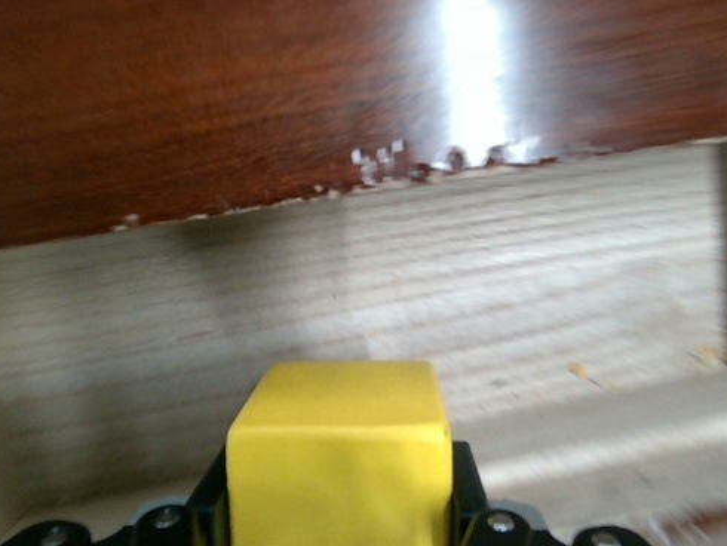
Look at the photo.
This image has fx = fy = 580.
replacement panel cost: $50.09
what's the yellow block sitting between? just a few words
the black gripper parts
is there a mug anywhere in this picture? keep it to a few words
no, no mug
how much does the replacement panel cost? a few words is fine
$50.09
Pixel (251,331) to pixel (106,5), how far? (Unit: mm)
132
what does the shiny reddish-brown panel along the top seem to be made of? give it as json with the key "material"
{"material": "wood"}
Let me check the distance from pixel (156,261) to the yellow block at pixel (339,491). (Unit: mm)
132
